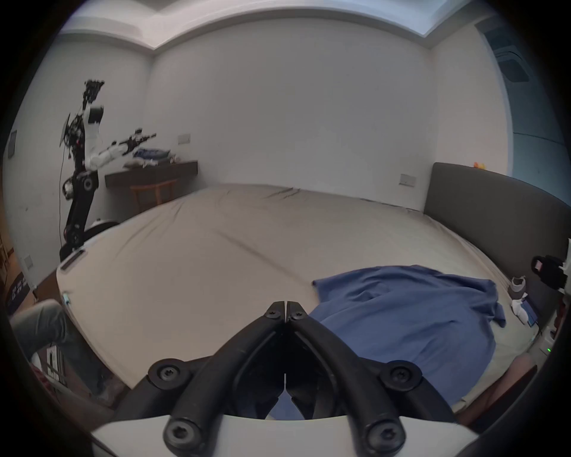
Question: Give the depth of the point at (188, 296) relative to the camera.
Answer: 0.305 meters.

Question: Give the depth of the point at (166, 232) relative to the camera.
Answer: 0.548 meters.

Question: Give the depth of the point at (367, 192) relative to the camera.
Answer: 1.340 meters.

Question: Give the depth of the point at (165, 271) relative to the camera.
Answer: 0.362 meters.

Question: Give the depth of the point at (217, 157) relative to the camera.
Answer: 1.404 meters.

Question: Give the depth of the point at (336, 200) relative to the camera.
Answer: 1.184 meters.

